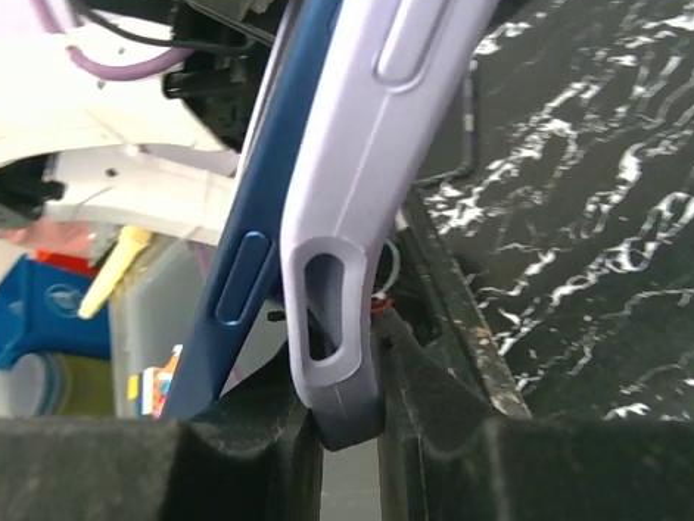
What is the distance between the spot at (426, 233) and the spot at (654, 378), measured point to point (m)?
Straight line: 0.258 m.
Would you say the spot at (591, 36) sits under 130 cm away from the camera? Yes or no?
Yes
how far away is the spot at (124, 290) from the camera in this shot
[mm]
That's 1019 mm.
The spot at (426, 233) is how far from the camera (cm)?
59.7 cm from the camera.
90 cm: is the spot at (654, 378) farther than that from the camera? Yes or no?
No
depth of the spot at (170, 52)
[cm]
Roughly 25.9 cm from the viewpoint.
